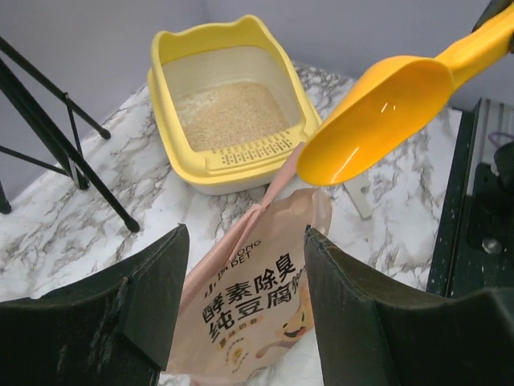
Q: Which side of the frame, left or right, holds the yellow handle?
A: Right
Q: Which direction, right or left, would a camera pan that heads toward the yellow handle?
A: Right
